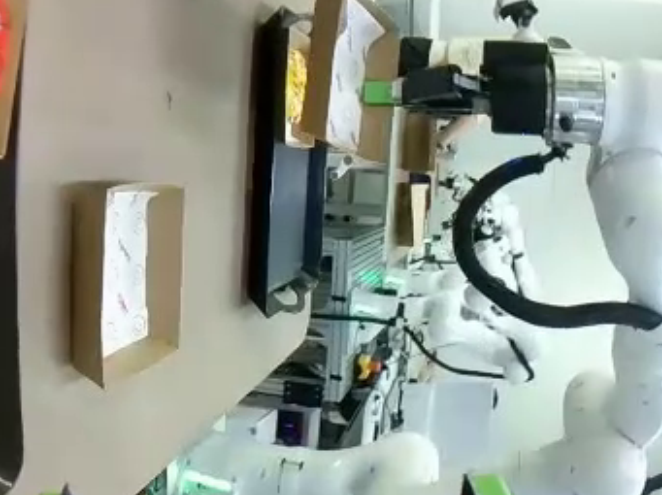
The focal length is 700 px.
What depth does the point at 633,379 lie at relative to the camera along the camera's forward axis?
66.1 centimetres

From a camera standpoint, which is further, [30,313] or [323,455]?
[323,455]

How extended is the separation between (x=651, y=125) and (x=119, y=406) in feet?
1.785

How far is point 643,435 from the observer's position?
0.677 m

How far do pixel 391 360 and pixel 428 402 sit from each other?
0.286 metres

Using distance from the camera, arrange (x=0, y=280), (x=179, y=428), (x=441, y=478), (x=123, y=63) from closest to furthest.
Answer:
(x=0, y=280)
(x=123, y=63)
(x=179, y=428)
(x=441, y=478)

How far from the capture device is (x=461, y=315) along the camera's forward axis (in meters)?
2.799

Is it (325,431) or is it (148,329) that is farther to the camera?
(325,431)

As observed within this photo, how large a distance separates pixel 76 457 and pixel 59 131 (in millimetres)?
246

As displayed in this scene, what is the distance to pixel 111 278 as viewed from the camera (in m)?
0.534

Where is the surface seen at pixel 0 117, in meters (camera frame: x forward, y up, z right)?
(0.335, 0.069, -0.171)

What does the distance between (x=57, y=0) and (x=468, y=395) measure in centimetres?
287.8

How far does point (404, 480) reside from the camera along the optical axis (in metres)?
1.015

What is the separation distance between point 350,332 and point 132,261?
2.103m

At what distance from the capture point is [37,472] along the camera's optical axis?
44.4 cm

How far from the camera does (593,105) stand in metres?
0.619

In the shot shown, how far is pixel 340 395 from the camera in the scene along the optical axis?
2.745 metres

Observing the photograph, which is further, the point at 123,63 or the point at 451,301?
the point at 451,301

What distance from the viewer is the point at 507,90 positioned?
2.051ft

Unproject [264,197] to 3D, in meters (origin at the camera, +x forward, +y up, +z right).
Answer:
(0.861, 0.062, -0.081)

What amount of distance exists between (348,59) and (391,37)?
0.273ft

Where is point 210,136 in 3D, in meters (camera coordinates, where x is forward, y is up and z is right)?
(0.731, 0.118, -0.126)

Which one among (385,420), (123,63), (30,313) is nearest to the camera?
(30,313)
